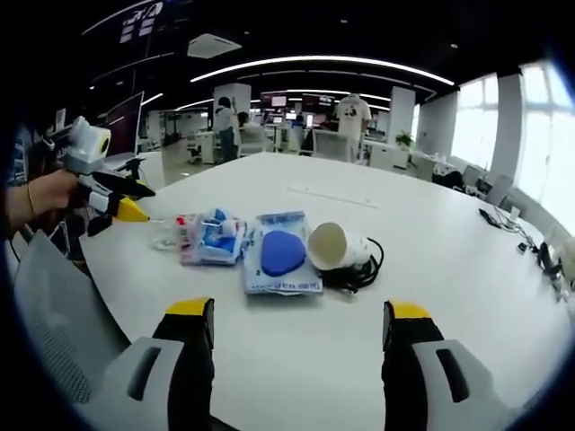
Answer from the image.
How far should the jaws open to grab the paper cup @ <334, 249>? Use centimetres. Digits only.
6.0
What's the overall length of the paper cup @ <334, 249>? Use centimetres. Digits only.
9.0
